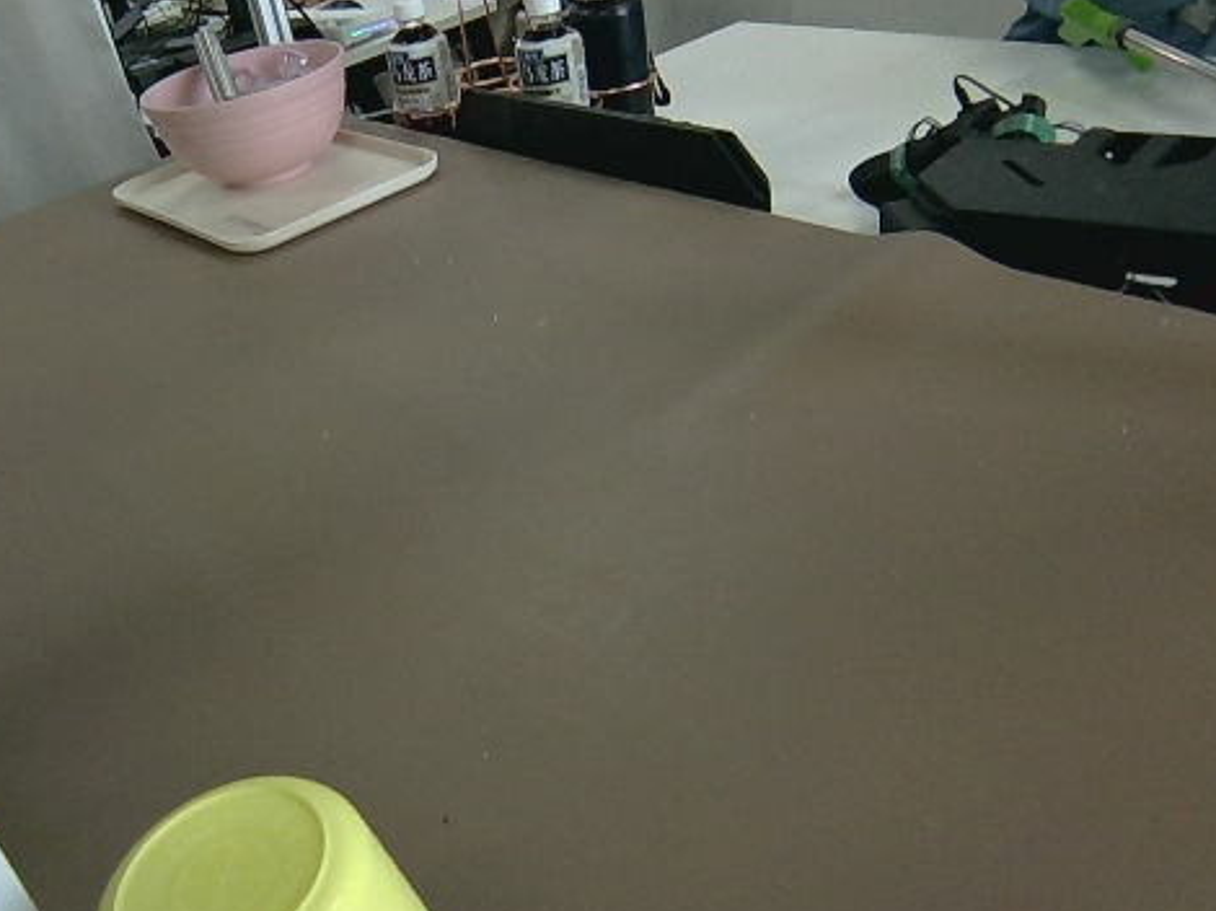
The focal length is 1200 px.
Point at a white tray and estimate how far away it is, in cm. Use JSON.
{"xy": [360, 172], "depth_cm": 112.4}
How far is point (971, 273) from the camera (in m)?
0.712
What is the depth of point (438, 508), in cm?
62.1
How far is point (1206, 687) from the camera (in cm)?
42.4
